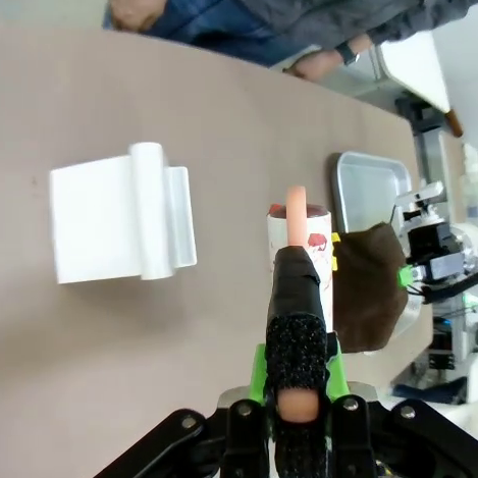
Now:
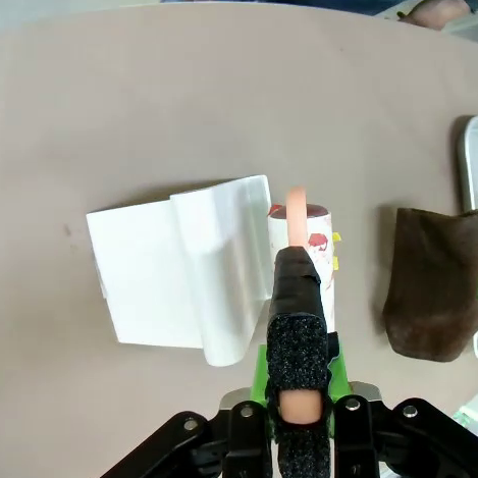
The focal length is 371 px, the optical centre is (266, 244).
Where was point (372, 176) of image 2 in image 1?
[262, 186]
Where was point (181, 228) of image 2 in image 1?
[136, 169]
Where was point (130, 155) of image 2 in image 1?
[89, 136]
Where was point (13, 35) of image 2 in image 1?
[18, 29]
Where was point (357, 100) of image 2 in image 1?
[252, 128]
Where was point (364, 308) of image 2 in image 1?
[259, 292]
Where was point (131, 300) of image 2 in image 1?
[80, 241]
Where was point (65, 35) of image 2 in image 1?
[55, 40]
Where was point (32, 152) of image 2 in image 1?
[16, 117]
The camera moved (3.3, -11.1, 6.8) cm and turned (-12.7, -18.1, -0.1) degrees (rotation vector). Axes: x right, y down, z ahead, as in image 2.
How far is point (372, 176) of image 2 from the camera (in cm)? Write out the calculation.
In image 1: (262, 186)
Lens distortion: small
Without the rotation = (262, 186) rotated by (12.7, 18.1, 0.1) degrees = (387, 91)
Shift in y = 91 - 176 = -85 px
Pixels from centre = 91 - 244 = -153 px
Depth = (focal length * move down - pixels from centre * move ahead) / shift = (371 * (-11.1) - (-153) * 6.8) / (-85) = (-4118.1 - (-1040.4)) / (-85) = -3077.7 / (-85) = 36.2 cm
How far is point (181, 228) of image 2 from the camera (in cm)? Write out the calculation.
In image 1: (136, 169)
Lens distortion: too large to triangulate
Depth: about 20.4 cm
